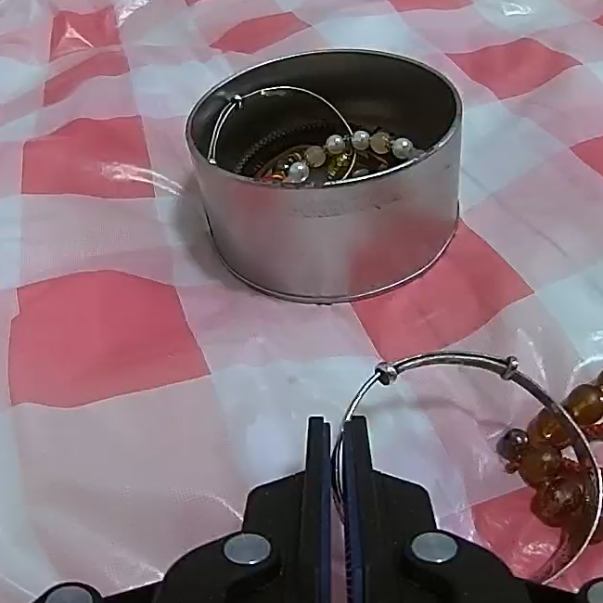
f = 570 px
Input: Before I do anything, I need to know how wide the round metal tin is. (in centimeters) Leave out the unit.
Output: 8.8
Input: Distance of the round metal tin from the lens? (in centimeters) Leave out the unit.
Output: 16.9
